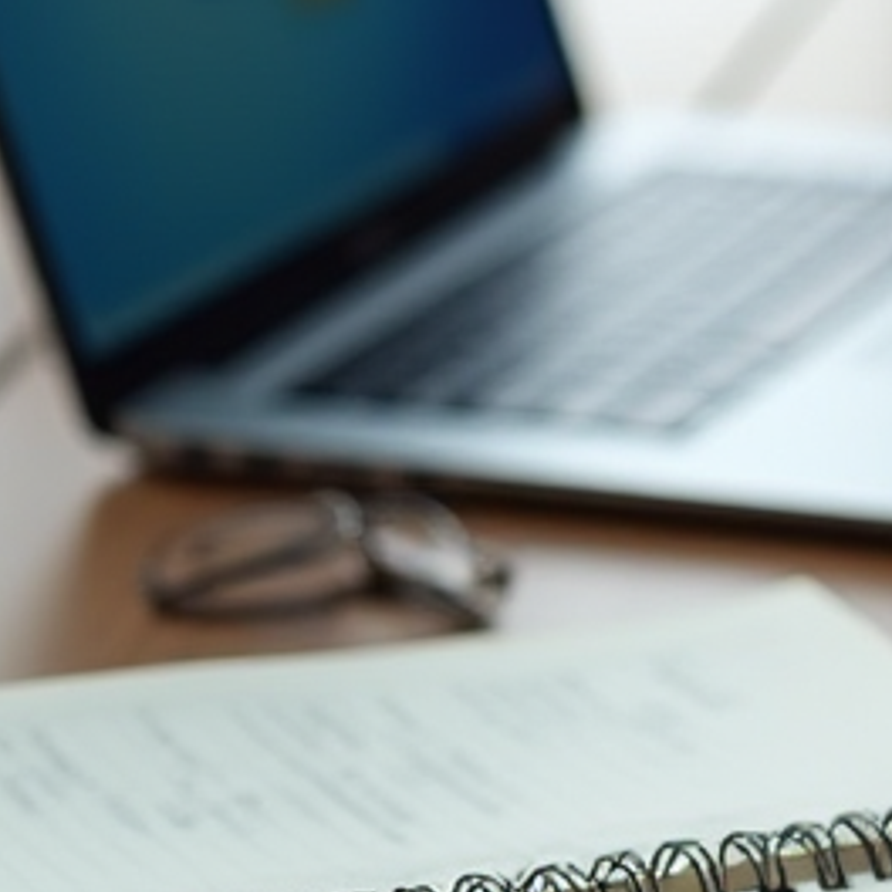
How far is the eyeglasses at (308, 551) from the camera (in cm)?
114.9
